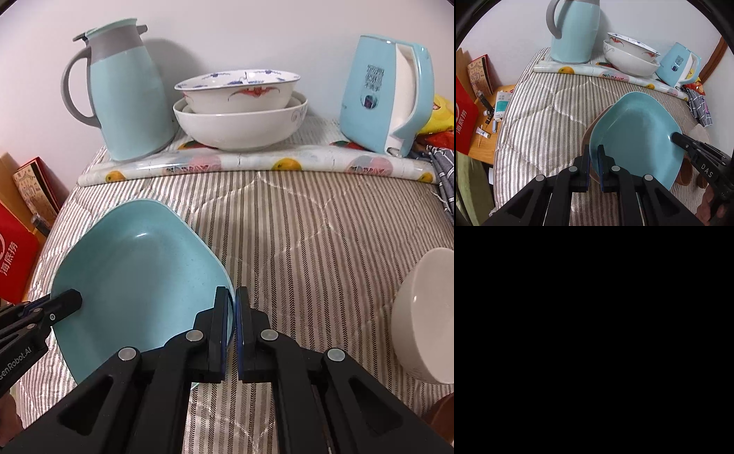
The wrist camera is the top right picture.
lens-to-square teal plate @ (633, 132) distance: 160 mm
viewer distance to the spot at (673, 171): 120 mm
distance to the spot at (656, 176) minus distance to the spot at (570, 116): -57 mm
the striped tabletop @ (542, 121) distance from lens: 171 mm
